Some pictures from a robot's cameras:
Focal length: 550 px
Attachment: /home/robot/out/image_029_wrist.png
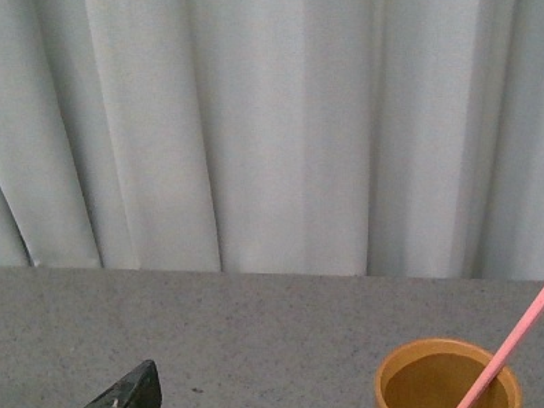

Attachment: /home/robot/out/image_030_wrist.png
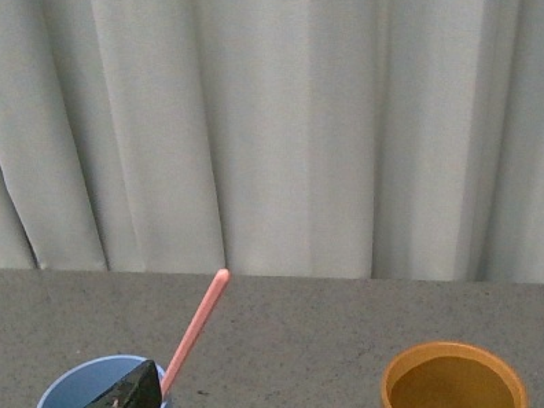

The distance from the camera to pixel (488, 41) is 503 mm.
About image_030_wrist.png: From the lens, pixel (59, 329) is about 575 mm away.
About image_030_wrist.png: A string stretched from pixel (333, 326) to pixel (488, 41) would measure 312 mm.
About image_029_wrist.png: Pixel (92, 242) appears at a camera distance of 667 mm.
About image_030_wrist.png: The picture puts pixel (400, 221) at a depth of 627 mm.
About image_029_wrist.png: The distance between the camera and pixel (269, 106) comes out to 557 mm.
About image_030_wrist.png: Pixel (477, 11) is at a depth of 489 mm.
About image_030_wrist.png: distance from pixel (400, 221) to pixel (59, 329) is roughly 386 mm
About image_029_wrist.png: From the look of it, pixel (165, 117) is 560 mm from the camera.
